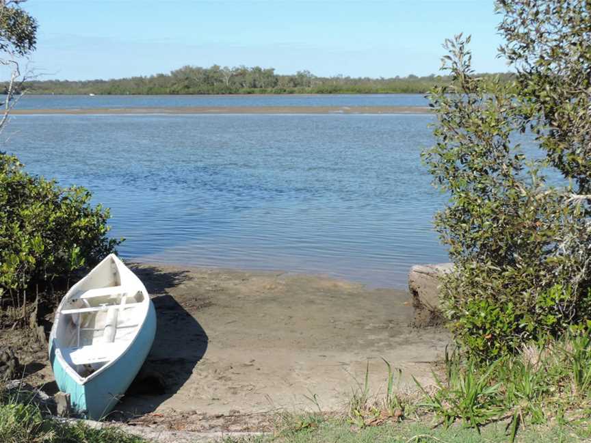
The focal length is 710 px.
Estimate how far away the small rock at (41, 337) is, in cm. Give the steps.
Opposite edges: (37, 325), (45, 346)
Actual size ≈ 30.8 cm
Size in the image = √((45 - 37)² + (346 - 325)²) = 22 px
Depth = focal length × actual size / size in the image = 710 × 30.8 / 22 = 994.0 cm
